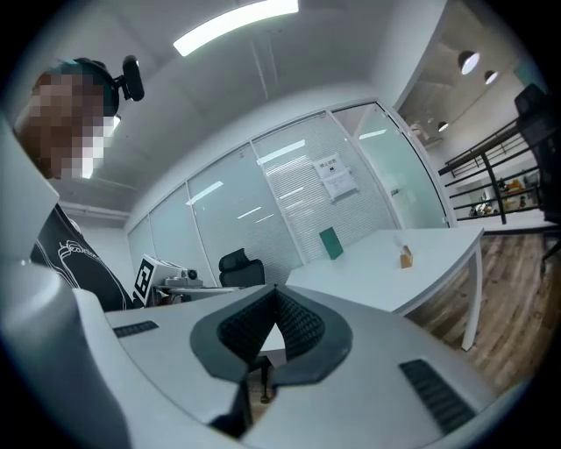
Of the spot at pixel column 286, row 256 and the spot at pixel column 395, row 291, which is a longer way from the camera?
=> The spot at pixel column 286, row 256.
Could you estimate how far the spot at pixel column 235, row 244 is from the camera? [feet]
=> Approximately 4.9 feet.
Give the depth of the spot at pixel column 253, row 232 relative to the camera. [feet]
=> Approximately 4.8 feet.
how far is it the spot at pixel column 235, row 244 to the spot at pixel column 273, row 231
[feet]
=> Approximately 1.6 feet.
